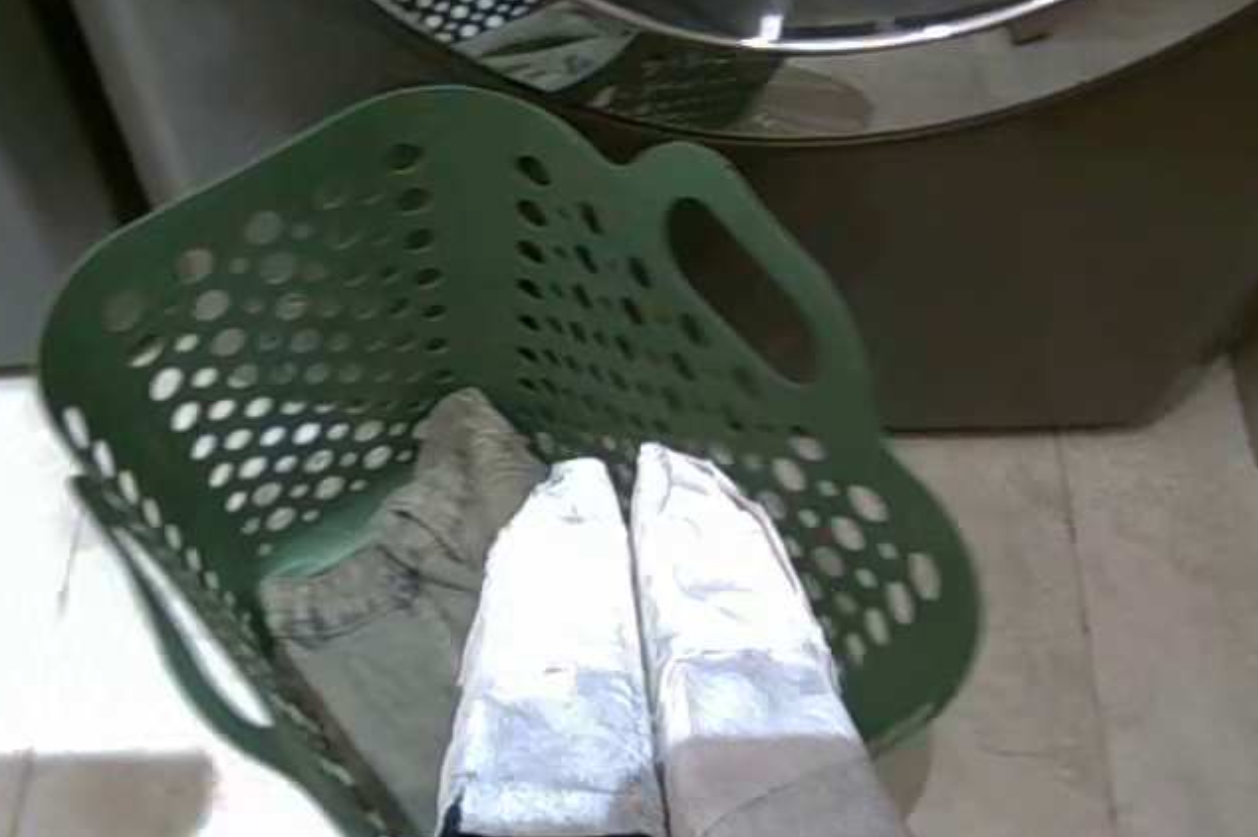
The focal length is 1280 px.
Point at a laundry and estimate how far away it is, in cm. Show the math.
Position in the image: (395, 605)
Endpoints: (339, 731), (444, 400)
Apparent span = √((444 − 339)² + (731 − 400)²) = 347 px
Physical span ≈ 21.6 cm
Depth = focal length × physical span ÷ apparent span = 1280 × 21.6 ÷ 347 = 79.7 cm
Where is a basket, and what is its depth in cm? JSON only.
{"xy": [435, 266], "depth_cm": 71.5}
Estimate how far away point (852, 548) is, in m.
0.588
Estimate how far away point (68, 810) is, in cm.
78.1
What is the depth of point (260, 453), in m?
0.752
